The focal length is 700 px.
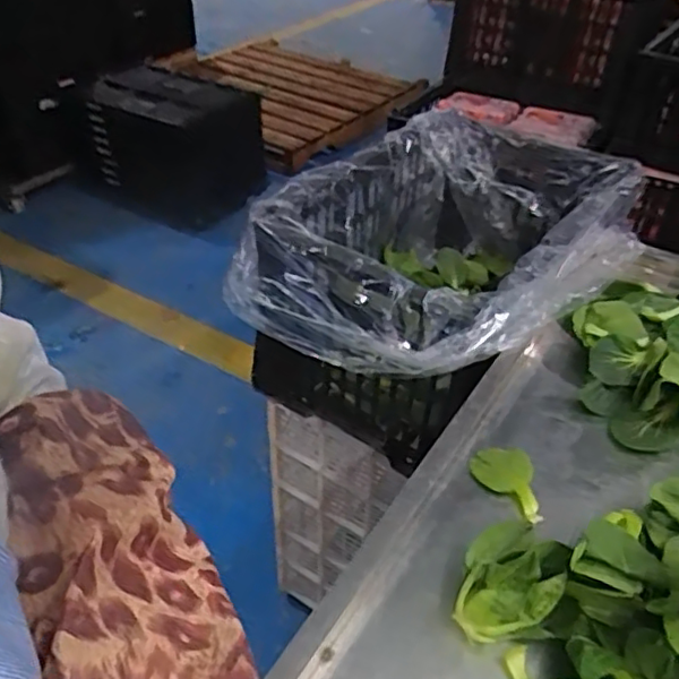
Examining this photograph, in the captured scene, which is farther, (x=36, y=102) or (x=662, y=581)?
(x=36, y=102)

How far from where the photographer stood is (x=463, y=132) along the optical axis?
41.87 inches

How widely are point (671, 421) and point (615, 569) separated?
220mm

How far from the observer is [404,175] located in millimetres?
1072

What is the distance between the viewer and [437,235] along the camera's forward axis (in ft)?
3.898

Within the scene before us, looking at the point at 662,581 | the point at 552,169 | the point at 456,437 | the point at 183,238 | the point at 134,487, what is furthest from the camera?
the point at 183,238

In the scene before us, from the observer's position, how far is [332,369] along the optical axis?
3.069 ft

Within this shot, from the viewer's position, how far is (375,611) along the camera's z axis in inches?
19.31

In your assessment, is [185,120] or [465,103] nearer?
[465,103]

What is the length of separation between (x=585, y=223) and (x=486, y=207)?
29.9 centimetres

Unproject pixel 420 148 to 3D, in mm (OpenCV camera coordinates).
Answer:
(123, -291, 1059)

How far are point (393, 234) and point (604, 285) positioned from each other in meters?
0.407

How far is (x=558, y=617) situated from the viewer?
48.2 cm

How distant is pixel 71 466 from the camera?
31.9cm

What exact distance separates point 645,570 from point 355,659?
0.203 m

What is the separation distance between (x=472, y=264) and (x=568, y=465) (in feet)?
1.985

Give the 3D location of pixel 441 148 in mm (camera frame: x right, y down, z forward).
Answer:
(159, -296, 1078)

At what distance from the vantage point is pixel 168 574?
0.329 m

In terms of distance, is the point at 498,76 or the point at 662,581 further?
the point at 498,76

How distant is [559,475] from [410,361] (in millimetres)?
184

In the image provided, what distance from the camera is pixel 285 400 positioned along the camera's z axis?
100.1cm

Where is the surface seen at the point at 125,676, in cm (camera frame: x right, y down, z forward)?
(-8.2, 12.9, 26.7)

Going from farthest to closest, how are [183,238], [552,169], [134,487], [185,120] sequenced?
1. [183,238]
2. [185,120]
3. [552,169]
4. [134,487]
